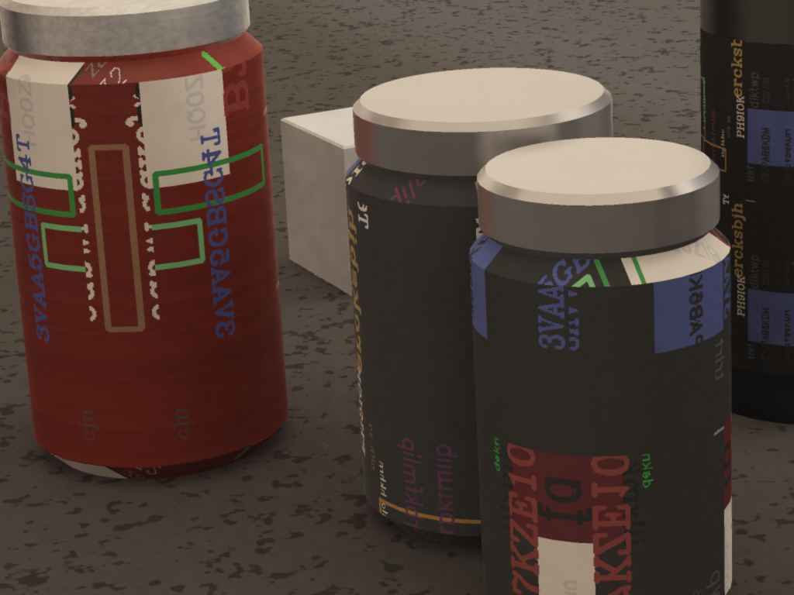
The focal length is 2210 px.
Input: So how far away from us is the point at (592, 345) in this picture?
Output: About 49.1cm.
Input: The point at (495, 340) is how far from the camera?
Output: About 50.6cm.
Input: From this vantage point, how far off is the point at (737, 431)?
Output: About 64.4cm.
Input: What is the depth value of the jar near (602, 370)?
Output: About 49.3cm.
Input: What is the distance between the camera and the point at (429, 171)?
Output: About 54.4cm.
Input: From this vantage point, how far off is the point at (471, 450)?
Output: About 56.1cm.
Input: Checking: how far is the point at (426, 207) from my camera right now?
Output: About 54.4cm.
Input: Roughly how far is the point at (592, 345) from the jar near (602, 370) in the actual scene?
Output: About 0.6cm.
